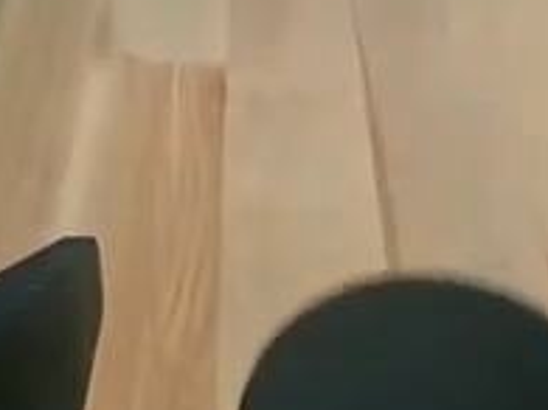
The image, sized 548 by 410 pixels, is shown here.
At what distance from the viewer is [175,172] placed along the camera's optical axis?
26.0 cm

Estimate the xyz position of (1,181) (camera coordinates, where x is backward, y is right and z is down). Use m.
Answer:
(-0.255, -0.075, -0.007)

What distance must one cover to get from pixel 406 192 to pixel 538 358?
0.15 meters

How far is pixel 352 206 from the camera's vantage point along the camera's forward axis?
255 mm

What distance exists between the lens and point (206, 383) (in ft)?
0.71

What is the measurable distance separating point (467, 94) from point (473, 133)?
0.02 meters

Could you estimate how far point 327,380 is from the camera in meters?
0.11

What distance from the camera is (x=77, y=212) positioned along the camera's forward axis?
0.25 meters

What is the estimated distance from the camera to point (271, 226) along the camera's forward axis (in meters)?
0.25

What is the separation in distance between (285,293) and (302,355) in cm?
12.7

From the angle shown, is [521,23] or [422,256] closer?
[422,256]

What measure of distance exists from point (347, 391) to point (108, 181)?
0.16m

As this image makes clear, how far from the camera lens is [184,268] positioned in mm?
239

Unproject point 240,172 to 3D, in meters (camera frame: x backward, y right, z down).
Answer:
(-0.261, -0.009, -0.010)

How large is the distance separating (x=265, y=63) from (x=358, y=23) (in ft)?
0.13

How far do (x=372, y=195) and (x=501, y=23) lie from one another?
9.9 cm

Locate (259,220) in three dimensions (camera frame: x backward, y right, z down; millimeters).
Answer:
(-251, -4, 4)

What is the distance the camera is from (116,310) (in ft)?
0.75

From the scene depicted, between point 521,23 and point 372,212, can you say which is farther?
point 521,23

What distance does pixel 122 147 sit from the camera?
26.6 cm
